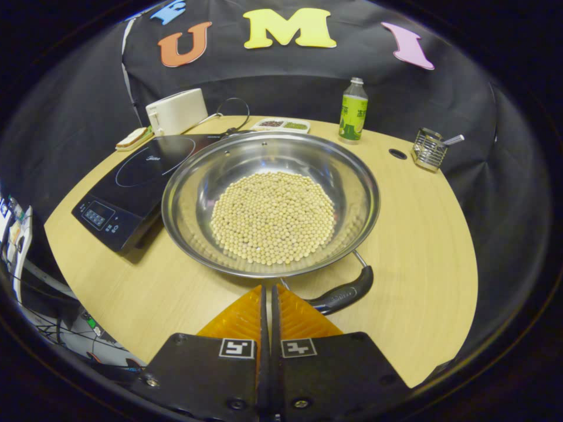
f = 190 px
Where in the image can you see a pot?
270,202

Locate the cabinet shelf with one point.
No cabinet shelf visible

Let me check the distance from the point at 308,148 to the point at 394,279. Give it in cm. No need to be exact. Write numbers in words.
Twenty-six centimetres

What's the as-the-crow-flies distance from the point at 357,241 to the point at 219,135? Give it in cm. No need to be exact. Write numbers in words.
Thirty-nine centimetres

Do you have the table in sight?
Yep

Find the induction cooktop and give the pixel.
135,181

